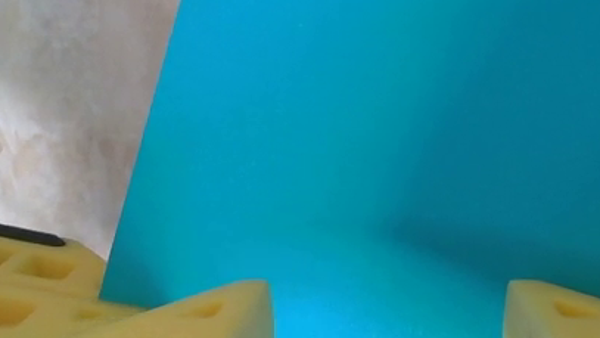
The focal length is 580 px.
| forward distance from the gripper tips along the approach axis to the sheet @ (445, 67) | 0.8 inches |
